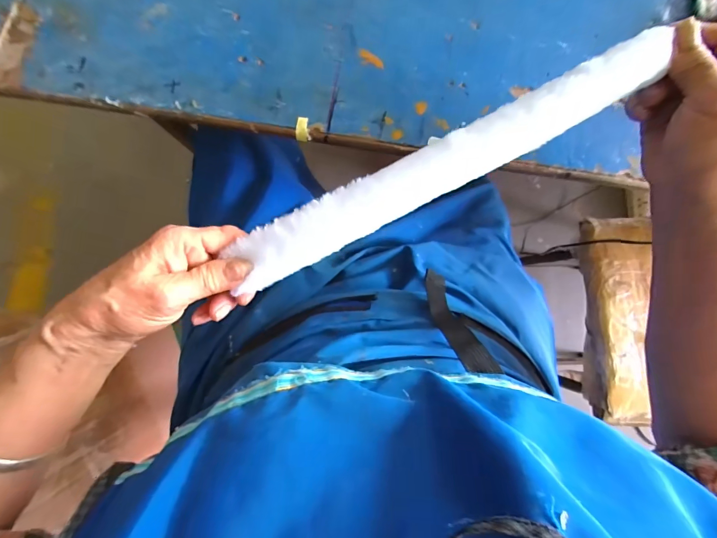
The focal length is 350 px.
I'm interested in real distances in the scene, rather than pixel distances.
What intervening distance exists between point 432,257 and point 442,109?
15.1 cm

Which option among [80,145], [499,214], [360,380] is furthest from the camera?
[80,145]

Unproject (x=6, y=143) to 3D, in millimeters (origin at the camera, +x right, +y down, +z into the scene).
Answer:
(-909, -323, 894)

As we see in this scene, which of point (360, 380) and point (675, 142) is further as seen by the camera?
point (675, 142)

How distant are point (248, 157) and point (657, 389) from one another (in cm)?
46.8

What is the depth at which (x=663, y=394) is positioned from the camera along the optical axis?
11.34 inches

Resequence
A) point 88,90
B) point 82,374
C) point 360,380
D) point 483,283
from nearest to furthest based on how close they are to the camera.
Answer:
point 360,380 < point 82,374 < point 88,90 < point 483,283

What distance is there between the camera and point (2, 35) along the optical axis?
28.5 cm

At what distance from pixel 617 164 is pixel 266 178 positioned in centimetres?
35.8

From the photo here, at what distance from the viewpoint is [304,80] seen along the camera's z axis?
29.8 cm

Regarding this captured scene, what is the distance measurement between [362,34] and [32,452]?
39.2 cm

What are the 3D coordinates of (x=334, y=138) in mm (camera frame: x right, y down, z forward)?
(-21, -112, 298)

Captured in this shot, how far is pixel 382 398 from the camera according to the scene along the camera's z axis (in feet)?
0.58

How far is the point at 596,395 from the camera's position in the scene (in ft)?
1.73

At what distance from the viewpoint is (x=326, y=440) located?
0.16 meters

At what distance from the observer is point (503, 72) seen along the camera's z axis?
1.014 ft

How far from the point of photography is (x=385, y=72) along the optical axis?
0.30 m

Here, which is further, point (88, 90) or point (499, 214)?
point (499, 214)

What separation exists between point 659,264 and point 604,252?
31.1cm

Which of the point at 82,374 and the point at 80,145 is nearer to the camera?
the point at 82,374

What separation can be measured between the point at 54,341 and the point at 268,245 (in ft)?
0.45

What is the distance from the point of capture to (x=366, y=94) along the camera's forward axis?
0.985 ft

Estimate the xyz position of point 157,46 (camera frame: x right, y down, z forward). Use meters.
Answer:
(-0.170, -0.188, 0.292)
